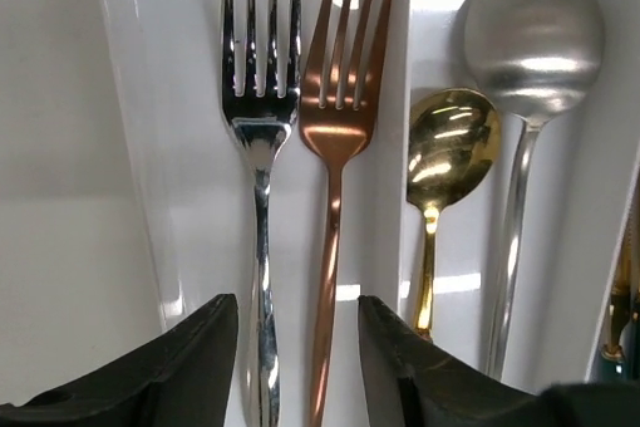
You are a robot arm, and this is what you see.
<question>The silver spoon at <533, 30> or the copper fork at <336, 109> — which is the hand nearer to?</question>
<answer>The copper fork</answer>
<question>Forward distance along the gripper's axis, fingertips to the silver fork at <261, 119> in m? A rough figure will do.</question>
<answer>0.06 meters</answer>
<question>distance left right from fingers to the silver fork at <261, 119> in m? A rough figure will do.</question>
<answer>0.01 meters left</answer>
